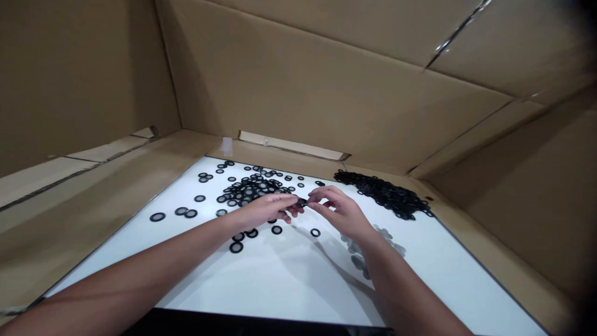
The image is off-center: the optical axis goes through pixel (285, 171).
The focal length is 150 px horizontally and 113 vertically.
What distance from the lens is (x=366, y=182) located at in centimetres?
55.8

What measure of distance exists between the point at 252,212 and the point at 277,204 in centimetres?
4.5

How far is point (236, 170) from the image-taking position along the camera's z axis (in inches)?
18.73

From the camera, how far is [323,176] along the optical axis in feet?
1.831

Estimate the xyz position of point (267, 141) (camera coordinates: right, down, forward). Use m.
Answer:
(-0.086, -0.187, 0.697)

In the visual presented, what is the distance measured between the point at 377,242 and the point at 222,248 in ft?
0.877

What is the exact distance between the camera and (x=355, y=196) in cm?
51.5

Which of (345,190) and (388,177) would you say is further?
(388,177)

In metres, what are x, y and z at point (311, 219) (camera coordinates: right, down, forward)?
(0.067, 0.165, 0.373)

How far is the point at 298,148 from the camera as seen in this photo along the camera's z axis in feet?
2.322

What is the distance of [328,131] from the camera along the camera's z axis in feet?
1.925

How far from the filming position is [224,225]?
231mm

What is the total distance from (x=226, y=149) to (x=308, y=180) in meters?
0.337

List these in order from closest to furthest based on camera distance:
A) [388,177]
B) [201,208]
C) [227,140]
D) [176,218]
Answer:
1. [176,218]
2. [201,208]
3. [227,140]
4. [388,177]

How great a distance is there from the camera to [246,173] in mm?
472

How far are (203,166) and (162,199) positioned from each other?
16.4cm

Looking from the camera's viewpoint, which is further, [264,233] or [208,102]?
[208,102]

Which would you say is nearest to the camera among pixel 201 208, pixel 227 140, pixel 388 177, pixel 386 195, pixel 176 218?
pixel 176 218

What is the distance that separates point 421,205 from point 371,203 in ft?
0.652

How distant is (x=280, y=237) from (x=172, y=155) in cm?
45.1

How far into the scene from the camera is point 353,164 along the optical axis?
2.241 feet

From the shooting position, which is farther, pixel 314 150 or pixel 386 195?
pixel 314 150

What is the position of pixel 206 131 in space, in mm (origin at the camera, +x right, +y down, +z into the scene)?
(-331, -218, 615)
